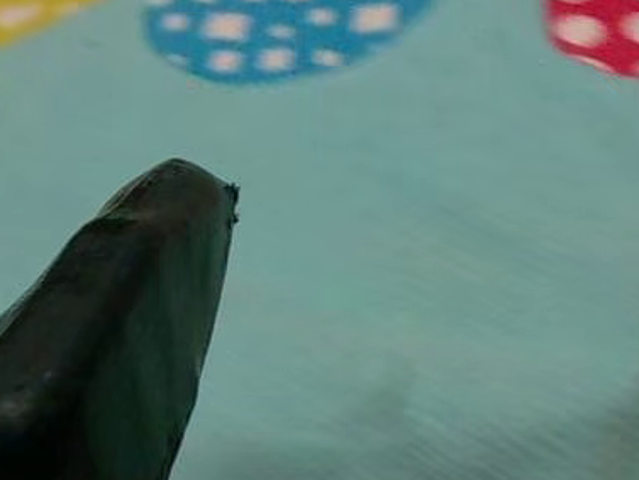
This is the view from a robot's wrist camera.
Q1. Is it the case that pixel (300, 402) lies farther from the camera than pixel (56, 406)?
A1. yes

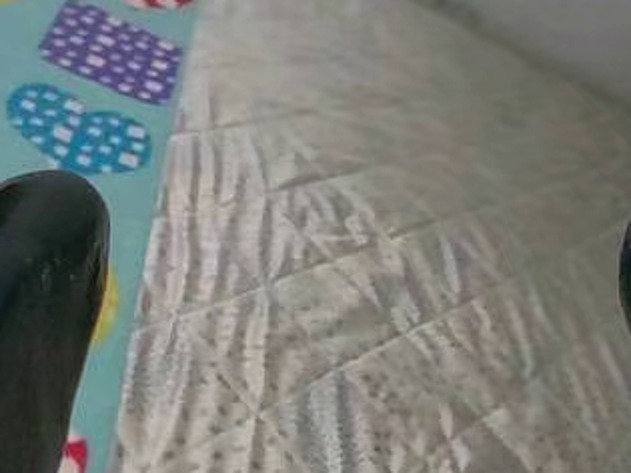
Q2. Is it the case that pixel (109, 69) lies farther from the camera than pixel (87, 299)?
A2. yes

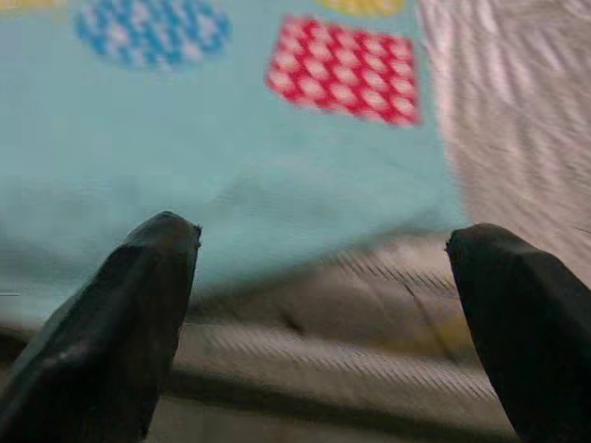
Q3. Is it the case that pixel (164, 22) lies farther from the camera than pixel (519, 69)?
A3. no

